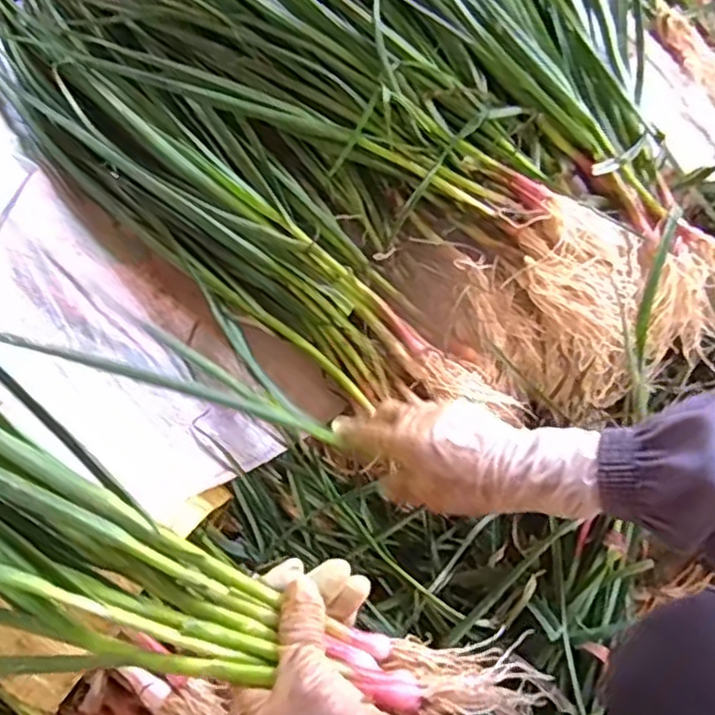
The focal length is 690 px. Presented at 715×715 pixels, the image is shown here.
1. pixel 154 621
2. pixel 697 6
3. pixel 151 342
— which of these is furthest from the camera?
pixel 697 6

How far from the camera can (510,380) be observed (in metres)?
0.587

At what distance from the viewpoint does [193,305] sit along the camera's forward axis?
0.596 meters

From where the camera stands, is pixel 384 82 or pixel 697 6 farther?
pixel 697 6

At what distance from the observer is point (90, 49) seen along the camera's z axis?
636mm

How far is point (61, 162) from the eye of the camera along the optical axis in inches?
23.79

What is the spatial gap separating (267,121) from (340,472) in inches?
12.25

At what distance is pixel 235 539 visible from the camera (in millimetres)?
584

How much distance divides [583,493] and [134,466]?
0.310m

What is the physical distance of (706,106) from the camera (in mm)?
652

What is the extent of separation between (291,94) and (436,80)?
0.124 m

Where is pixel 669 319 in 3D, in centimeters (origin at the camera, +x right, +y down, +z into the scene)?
(24.2, -3.0, 55.1)

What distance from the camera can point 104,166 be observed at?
0.590 metres

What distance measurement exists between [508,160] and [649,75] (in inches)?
7.66

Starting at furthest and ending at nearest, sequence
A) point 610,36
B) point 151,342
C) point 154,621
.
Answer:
point 610,36 > point 151,342 > point 154,621

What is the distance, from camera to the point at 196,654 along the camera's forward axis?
1.073 feet

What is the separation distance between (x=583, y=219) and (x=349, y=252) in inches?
7.32

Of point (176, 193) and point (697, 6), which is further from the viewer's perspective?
point (697, 6)

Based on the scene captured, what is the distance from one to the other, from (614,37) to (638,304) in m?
0.265

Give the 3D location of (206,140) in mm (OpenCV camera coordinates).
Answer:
(-132, -189, 590)

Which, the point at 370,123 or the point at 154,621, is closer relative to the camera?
the point at 154,621

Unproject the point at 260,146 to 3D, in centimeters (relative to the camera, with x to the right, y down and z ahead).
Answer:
(-8.4, -18.4, 59.3)

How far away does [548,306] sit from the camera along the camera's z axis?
0.545 metres
